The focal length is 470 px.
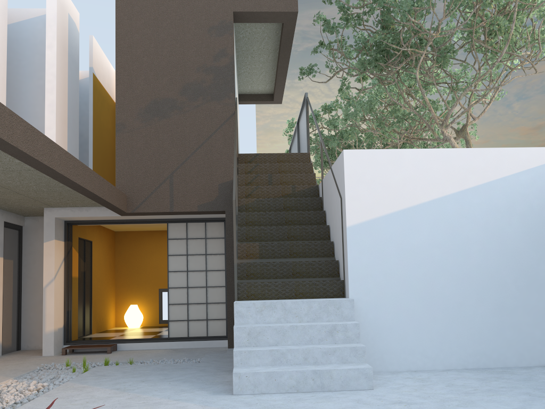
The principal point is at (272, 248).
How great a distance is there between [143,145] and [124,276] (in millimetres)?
4099

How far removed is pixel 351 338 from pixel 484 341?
1480 millimetres

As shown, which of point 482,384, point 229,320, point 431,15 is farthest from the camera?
point 431,15

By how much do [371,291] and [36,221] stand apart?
19.3ft

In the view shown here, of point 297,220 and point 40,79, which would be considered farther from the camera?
point 40,79

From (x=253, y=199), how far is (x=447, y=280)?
2644 millimetres

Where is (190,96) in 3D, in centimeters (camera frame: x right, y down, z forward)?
(-122, -225, 695)

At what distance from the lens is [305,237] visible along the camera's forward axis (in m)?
5.66

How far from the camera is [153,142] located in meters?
6.87

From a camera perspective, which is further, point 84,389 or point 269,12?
point 269,12

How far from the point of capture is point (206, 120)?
22.8ft

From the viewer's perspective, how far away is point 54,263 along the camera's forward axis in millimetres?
6974

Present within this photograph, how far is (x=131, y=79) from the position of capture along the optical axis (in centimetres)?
693

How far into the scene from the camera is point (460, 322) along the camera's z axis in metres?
4.72

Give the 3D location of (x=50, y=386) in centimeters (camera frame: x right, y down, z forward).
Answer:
(-220, 136, 466)

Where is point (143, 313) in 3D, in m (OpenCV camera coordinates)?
(-2.77, 1.38, 10.08)

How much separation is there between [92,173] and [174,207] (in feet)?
5.33

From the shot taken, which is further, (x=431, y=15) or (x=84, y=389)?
(x=431, y=15)

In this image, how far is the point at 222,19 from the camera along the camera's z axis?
7069mm

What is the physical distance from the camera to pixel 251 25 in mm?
7782

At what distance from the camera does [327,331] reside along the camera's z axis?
14.1 feet

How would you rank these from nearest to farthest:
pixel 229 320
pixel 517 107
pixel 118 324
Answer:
pixel 229 320 < pixel 118 324 < pixel 517 107

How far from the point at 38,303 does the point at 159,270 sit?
2.87 m
